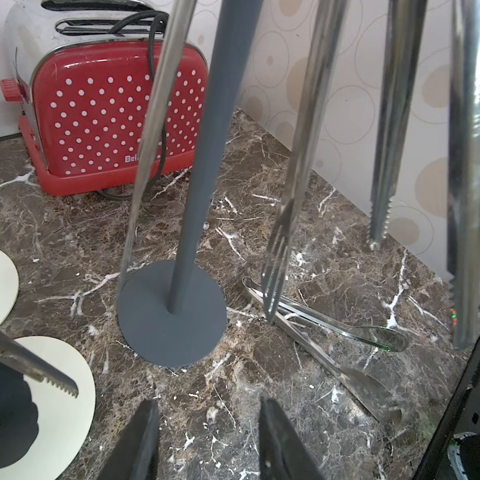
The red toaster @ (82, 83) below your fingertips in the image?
No.

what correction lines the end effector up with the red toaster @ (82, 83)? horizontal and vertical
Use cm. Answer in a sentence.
The planar move that aligns the end effector with the red toaster @ (82, 83) is 14.6 cm left and 9.7 cm up.

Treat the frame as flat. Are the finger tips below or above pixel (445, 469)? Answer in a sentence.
The finger tips appear above pixel (445, 469) in the frame.

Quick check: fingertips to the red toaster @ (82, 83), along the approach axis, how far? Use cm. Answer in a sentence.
Only counting the approach direction, the red toaster @ (82, 83) is forward of the fingertip plane by 32.3 cm.

